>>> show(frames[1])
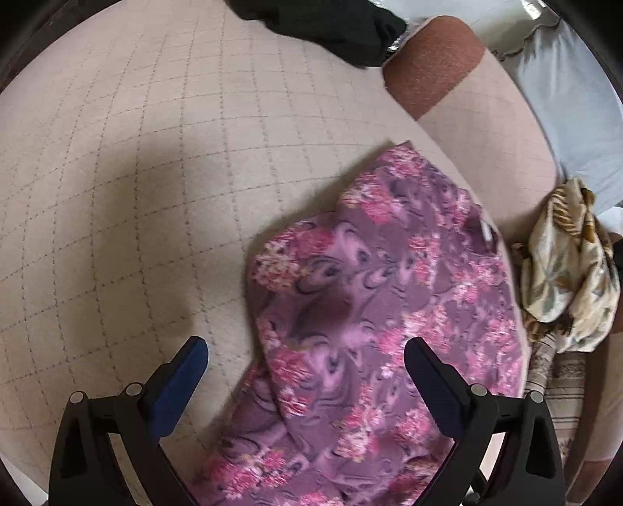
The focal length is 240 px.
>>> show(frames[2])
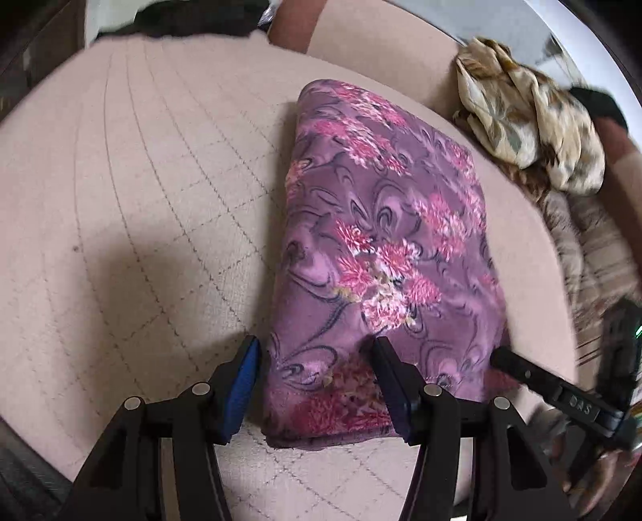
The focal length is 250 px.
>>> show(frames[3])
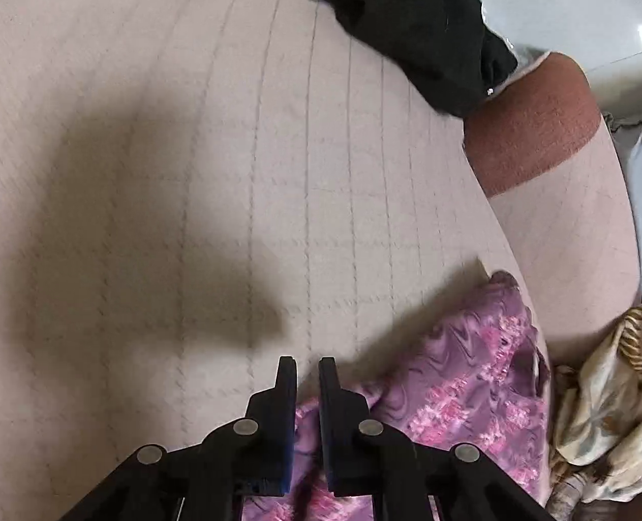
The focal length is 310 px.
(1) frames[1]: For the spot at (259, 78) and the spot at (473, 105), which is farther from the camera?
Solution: the spot at (473, 105)
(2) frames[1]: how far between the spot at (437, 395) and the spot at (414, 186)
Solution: about 7.6 inches
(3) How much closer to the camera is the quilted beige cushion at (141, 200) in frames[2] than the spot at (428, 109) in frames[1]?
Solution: 6.3 inches
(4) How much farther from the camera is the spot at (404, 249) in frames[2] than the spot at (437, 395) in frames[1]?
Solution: 2.6 inches
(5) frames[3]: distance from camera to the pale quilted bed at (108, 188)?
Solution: about 4.2 inches
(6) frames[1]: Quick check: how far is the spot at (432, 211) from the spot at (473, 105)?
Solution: about 10.0 inches
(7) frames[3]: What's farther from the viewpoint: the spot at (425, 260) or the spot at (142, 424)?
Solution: the spot at (425, 260)
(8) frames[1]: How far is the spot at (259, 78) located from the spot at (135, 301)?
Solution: about 8.4 inches
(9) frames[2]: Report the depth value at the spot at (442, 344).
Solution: about 5.0 inches
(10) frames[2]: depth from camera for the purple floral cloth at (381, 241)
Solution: about 5.2 inches
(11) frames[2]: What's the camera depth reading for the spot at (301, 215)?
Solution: about 4.7 inches
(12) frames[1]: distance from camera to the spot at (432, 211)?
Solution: about 8.4 inches
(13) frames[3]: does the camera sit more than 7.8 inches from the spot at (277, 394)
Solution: nope
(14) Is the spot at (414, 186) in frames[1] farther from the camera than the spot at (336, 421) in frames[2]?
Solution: yep
